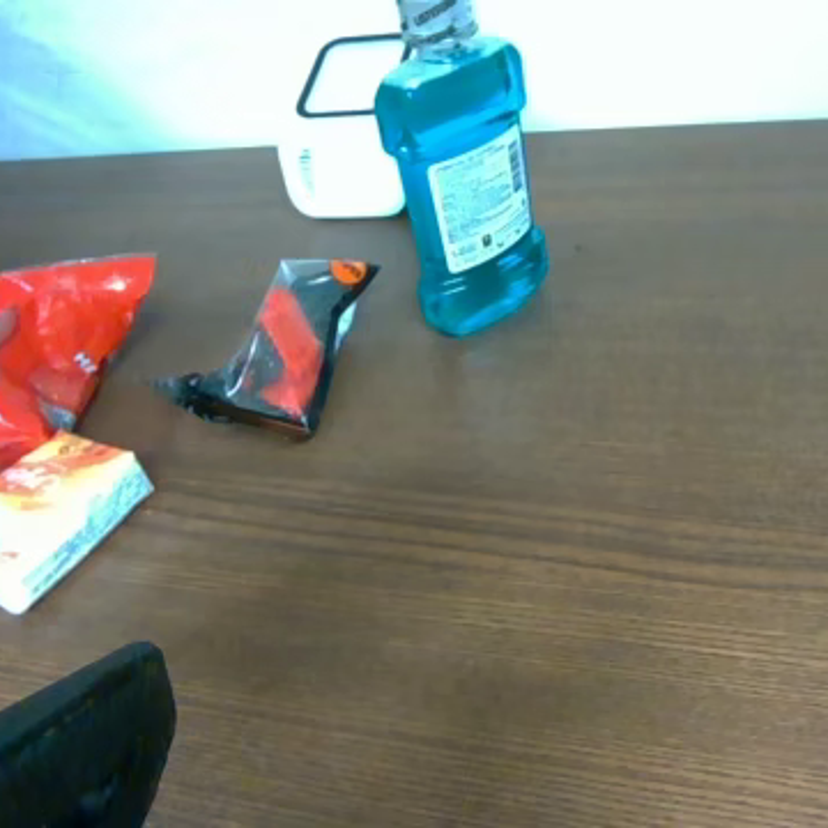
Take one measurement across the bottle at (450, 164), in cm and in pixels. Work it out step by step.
Physical size ≈ 6.3 cm
Edge pixels: (400, 172), (523, 155)
Size in the image = √((523 − 400)² + (172 − 155)²) = 124 px
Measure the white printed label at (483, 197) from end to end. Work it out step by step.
Physical size ≈ 5.4 cm
Edge pixels: (473, 150), (496, 253)
Size in the image = √((496 − 473)² + (253 − 150)²) = 106 px
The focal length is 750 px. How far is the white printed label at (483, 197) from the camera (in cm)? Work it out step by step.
Distance = focal length × physical size ÷ size in the image = 750 × 5.4 ÷ 106 = 38.2 cm
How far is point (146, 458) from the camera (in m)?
0.36
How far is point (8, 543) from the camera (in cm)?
29.2
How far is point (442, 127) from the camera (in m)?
0.34
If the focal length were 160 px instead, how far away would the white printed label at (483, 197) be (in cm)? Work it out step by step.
Distance = focal length × physical size ÷ size in the image = 160 × 5.4 ÷ 106 = 8.2 cm
